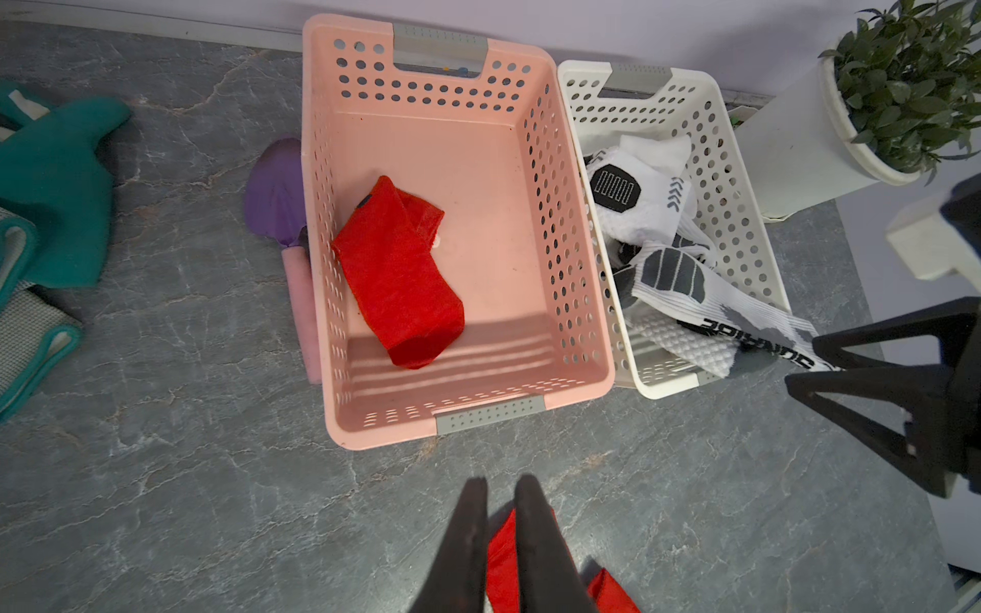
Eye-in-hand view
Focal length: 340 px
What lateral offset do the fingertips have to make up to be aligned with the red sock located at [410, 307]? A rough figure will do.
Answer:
Left 73 mm.
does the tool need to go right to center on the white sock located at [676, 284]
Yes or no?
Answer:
Yes.
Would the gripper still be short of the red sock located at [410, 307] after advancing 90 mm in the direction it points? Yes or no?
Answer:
Yes.
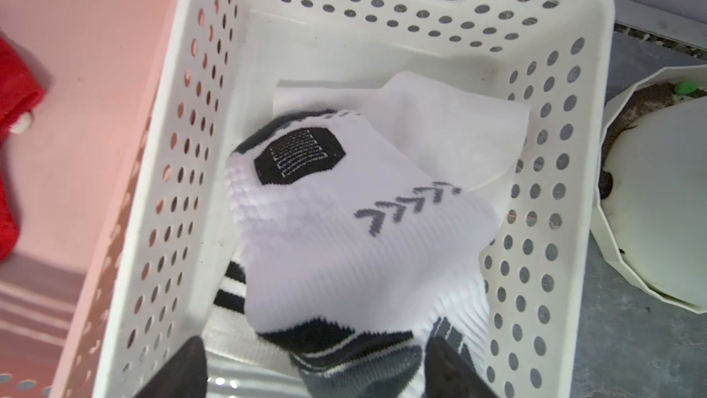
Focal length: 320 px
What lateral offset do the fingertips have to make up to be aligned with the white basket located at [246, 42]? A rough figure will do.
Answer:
Left 49 mm.
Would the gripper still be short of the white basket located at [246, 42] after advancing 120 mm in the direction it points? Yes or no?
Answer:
Yes.
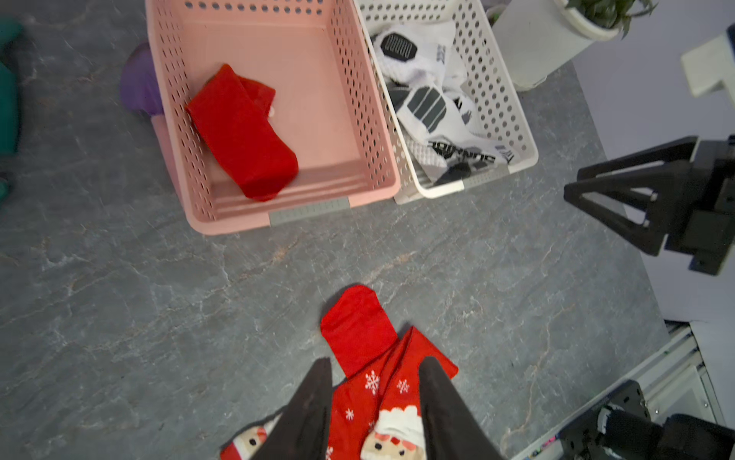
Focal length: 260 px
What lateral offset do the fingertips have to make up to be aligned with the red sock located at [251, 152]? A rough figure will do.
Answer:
Left 142 mm.
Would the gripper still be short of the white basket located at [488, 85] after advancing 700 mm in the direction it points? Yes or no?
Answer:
No.
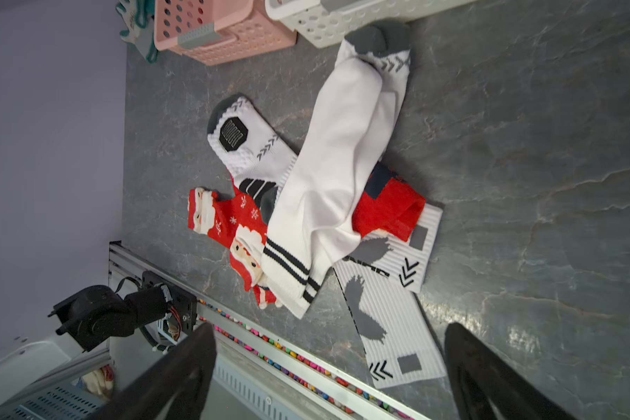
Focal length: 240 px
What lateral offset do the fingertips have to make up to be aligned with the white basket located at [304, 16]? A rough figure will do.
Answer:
Left 26 mm.
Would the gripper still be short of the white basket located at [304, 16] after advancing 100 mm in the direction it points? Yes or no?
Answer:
Yes.
